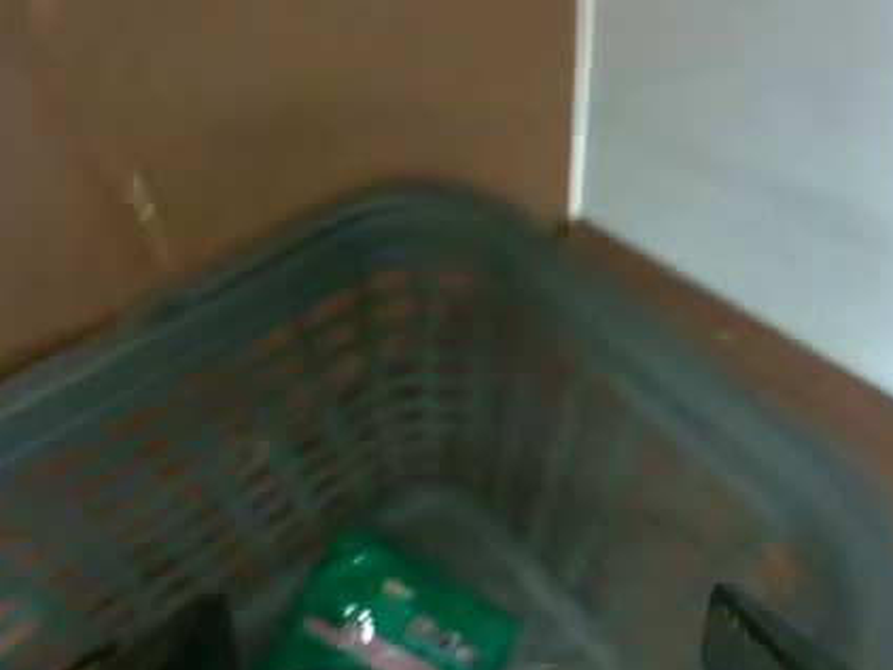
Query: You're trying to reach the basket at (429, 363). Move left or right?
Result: left
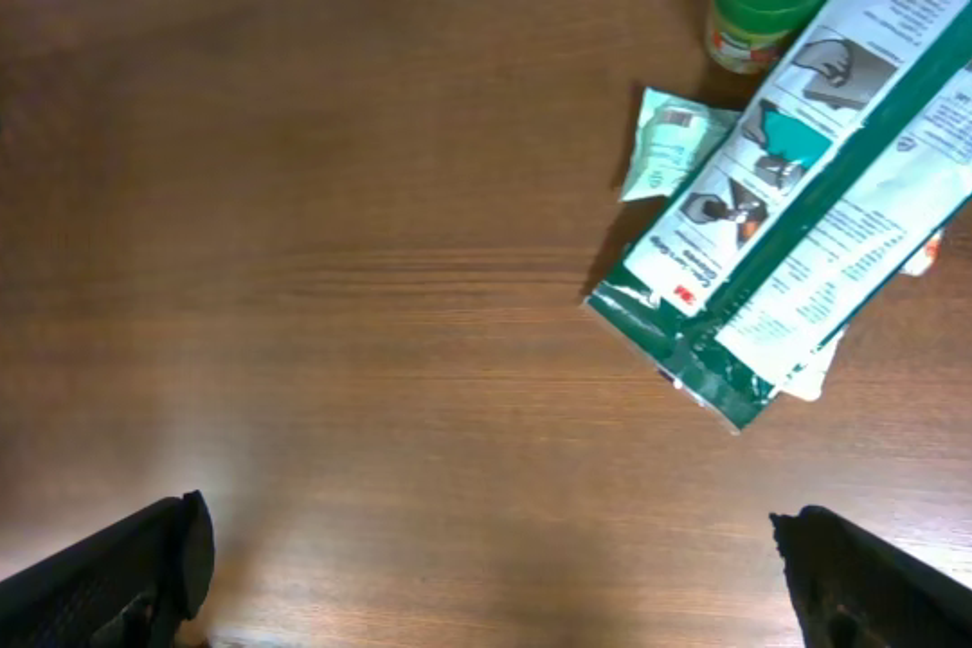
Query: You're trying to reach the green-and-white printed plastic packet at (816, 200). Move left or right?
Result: right
